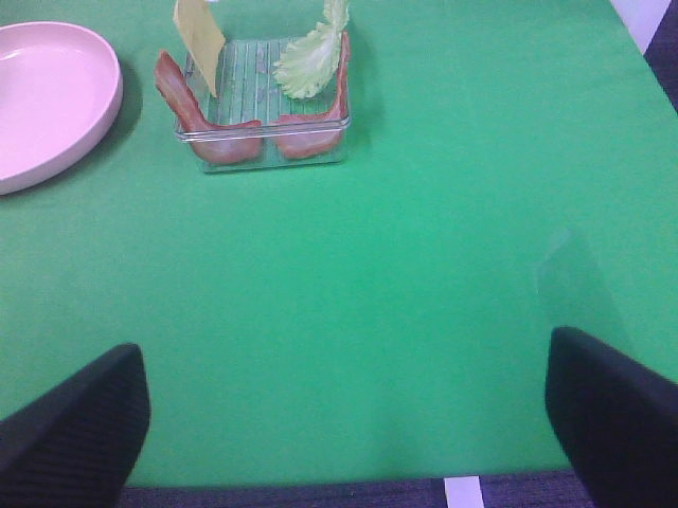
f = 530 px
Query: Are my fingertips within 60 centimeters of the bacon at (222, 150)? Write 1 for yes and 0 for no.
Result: 1
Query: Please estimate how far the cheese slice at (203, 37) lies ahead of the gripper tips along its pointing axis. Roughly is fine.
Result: 42 centimeters.
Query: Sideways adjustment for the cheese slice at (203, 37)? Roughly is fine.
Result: 11 centimeters left, more or less.
